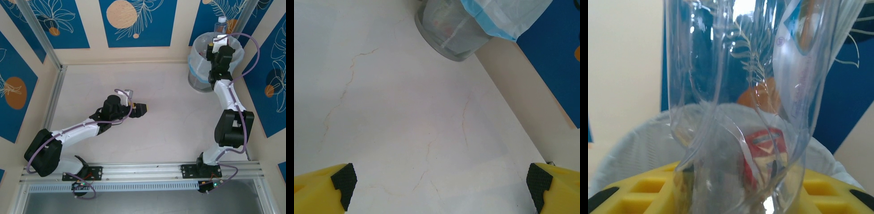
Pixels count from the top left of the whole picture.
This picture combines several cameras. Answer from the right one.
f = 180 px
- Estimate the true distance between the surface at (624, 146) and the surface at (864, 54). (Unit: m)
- 0.333m
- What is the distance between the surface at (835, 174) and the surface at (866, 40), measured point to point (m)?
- 0.196m
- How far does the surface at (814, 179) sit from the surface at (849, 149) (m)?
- 0.248m
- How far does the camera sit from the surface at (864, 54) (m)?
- 0.253m
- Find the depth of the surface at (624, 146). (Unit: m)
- 0.173m
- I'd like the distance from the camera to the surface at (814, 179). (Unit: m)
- 0.071m
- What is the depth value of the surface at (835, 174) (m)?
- 0.211m
